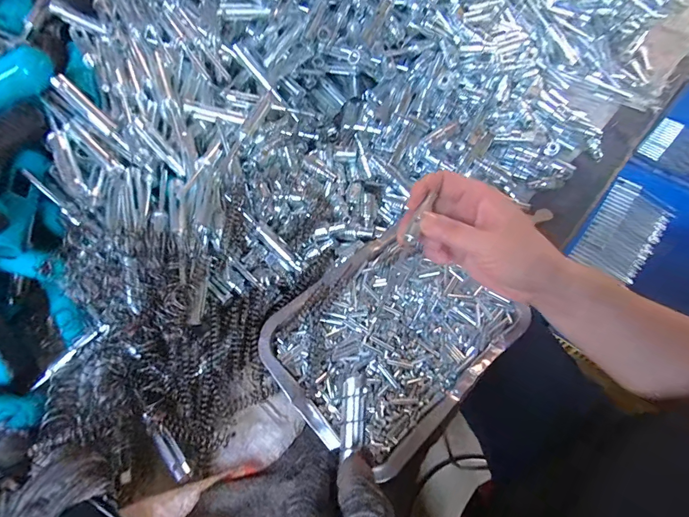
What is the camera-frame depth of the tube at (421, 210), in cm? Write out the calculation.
Opposite edges: (431, 192), (407, 244)
Real span across the view ≈ 4.6 cm
Apparent span = √((431 − 407)² + (244 − 192)²) = 57 px
Focal length ≈ 360 px
Distance from the camera = focal length × real span ÷ apparent span = 360 × 4.6 ÷ 57 = 29.1 cm
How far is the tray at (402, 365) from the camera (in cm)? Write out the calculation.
Opposite edges: (467, 274), (320, 440)
Real span across the view ≈ 23.2 cm
Apparent span = √((467 − 320)² + (440 − 274)²) = 222 px
Distance from the camera = focal length × real span ÷ apparent span = 360 × 23.2 ÷ 222 = 37.6 cm
